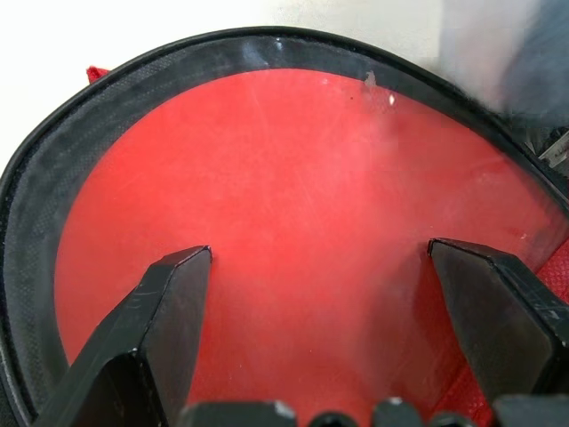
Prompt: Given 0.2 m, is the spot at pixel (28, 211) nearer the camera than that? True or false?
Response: true

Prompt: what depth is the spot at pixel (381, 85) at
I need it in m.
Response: The camera is 0.134 m from the spot at pixel (381, 85).

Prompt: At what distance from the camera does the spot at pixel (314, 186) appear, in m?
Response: The spot at pixel (314, 186) sits about 0.116 m away.

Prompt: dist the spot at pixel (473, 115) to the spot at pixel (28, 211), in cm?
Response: approx 15.0 cm

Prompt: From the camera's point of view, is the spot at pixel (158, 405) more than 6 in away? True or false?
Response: false

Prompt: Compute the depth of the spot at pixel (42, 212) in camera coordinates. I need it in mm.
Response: Its depth is about 102 mm.

